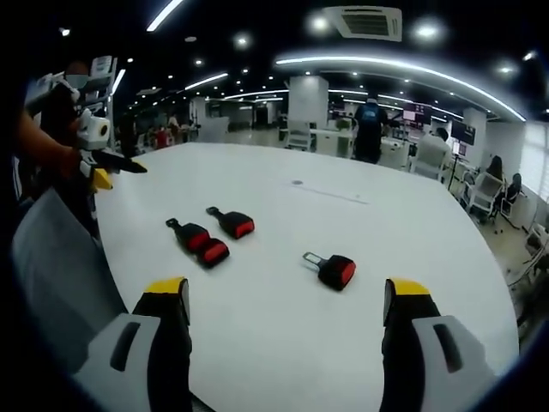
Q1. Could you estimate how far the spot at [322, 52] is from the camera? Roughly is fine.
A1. About 10 feet from the camera.

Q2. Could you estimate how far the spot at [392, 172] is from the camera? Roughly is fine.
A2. About 3 feet from the camera.

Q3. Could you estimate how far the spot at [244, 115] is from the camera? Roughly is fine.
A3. About 18 feet from the camera.

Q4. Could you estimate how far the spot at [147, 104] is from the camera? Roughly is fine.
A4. About 13 feet from the camera.

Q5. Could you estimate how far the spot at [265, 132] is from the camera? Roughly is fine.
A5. About 17 feet from the camera.

